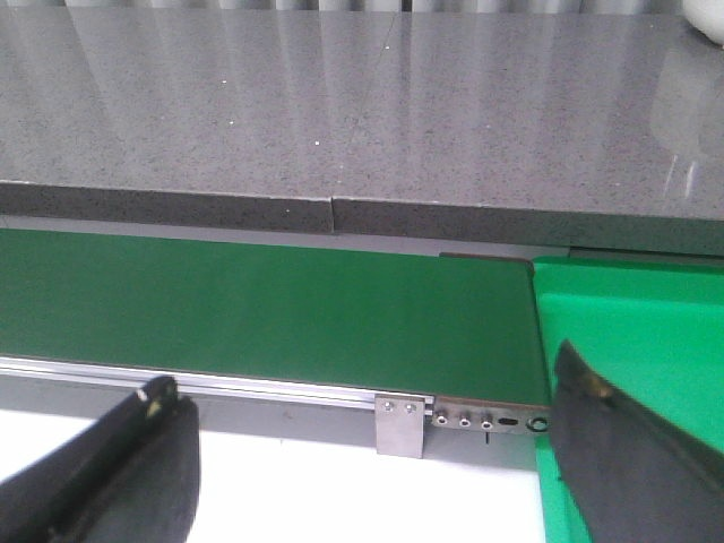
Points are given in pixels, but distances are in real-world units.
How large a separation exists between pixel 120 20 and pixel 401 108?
63.4 cm

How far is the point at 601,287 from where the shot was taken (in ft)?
1.750

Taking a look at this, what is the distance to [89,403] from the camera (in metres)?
0.460

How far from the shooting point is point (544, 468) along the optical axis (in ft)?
1.217

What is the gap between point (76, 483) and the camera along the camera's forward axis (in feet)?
0.247

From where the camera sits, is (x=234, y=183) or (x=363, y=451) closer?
(x=363, y=451)

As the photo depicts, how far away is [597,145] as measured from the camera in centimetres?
58.8

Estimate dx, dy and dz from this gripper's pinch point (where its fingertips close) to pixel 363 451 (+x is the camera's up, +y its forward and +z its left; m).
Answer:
(-0.113, 0.302, -0.001)

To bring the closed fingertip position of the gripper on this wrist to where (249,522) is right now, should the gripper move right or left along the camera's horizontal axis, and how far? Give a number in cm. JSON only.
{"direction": "left", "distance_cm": 7.7}

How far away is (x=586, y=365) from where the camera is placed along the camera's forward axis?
0.110m

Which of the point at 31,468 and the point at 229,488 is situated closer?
the point at 31,468

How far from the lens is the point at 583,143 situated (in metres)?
0.593

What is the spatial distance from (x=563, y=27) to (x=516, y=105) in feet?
1.124

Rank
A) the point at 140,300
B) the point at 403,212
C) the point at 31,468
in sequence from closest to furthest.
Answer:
1. the point at 31,468
2. the point at 140,300
3. the point at 403,212

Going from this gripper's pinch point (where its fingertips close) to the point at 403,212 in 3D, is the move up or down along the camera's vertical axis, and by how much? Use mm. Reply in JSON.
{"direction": "up", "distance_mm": 75}

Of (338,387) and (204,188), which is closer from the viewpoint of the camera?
(338,387)

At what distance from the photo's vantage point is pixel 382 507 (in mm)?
386

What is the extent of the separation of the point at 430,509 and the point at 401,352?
10.7 cm

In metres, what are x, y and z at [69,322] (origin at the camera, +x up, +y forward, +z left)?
(-0.050, 0.433, 0.223)

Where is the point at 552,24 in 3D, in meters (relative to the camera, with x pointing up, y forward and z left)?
(0.391, 0.938, -0.325)

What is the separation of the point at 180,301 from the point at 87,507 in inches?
15.20

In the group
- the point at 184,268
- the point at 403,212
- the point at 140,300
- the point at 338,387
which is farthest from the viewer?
the point at 403,212

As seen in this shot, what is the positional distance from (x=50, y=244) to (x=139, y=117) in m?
0.230

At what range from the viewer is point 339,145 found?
607 mm

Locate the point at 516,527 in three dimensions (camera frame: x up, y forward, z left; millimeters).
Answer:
(-178, 372, -105)

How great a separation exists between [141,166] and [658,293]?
0.523 metres

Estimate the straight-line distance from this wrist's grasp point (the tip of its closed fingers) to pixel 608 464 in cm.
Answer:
4.5
